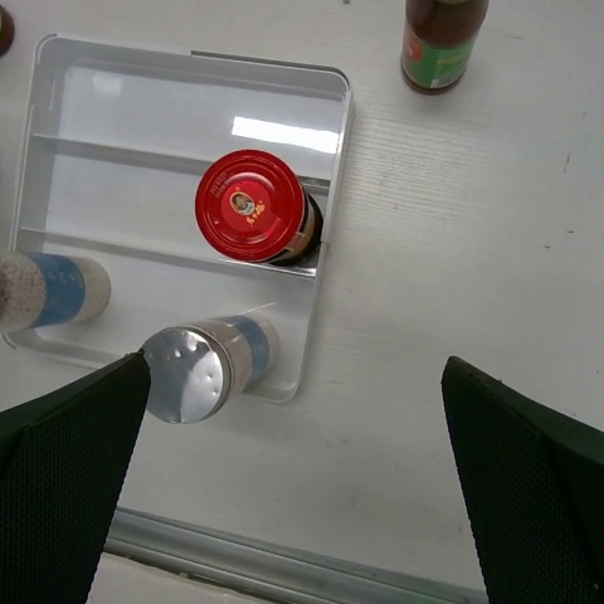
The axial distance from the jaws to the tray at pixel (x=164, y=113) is 32.5 centimetres.
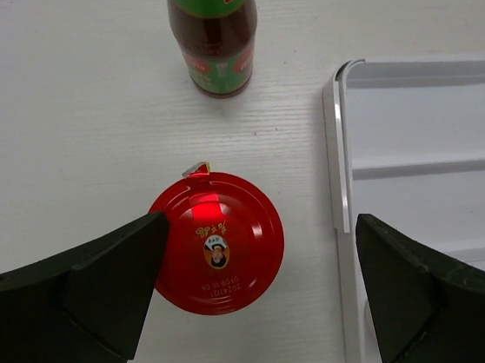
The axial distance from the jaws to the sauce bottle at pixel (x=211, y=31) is 9.4 centimetres.
